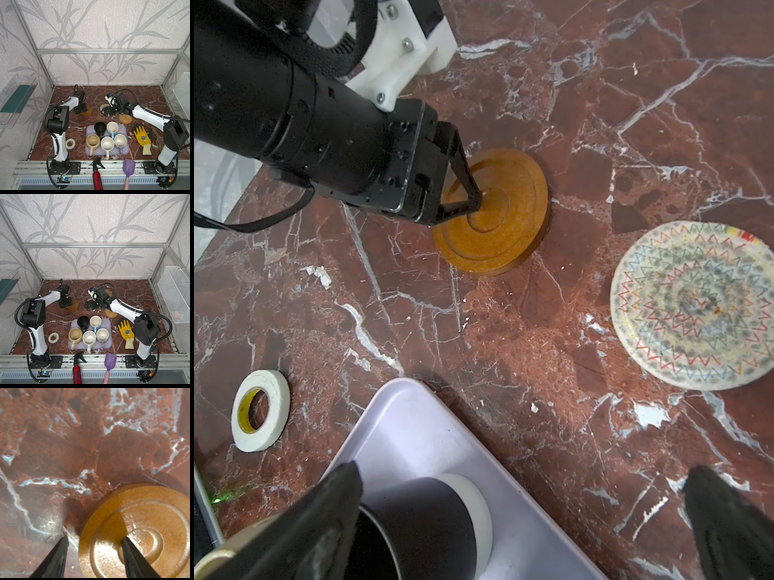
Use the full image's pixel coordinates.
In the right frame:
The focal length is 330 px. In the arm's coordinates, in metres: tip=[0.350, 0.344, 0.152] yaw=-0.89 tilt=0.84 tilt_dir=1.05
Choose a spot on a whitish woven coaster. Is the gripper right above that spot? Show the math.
Whitish woven coaster: at (704, 306)
Going straight down, the gripper lands at: (592, 433)
Error right in the picture ≈ 0.078 m
Error up in the picture ≈ 0.074 m
Picture right, in the arm's axes = (cos(yaw), sin(yaw)) = (cos(-0.89), sin(-0.89)) = (0.629, -0.777)
Picture up, in the arm's axes = (-sin(yaw), cos(yaw)) = (0.777, 0.629)
Move = error right × picture right + error up × picture up = 0.078 × (0.629, -0.777) + 0.074 × (0.777, 0.629) = (0.107, -0.014) m
Target = tip + move = (0.350, 0.344) + (0.107, -0.014) = (0.457, 0.330) m
Length of the move = √(0.107² + (-0.014)²) = 0.108 m
Lined up (within 0.02 m)? 0.108 ≥ 0.02, so no
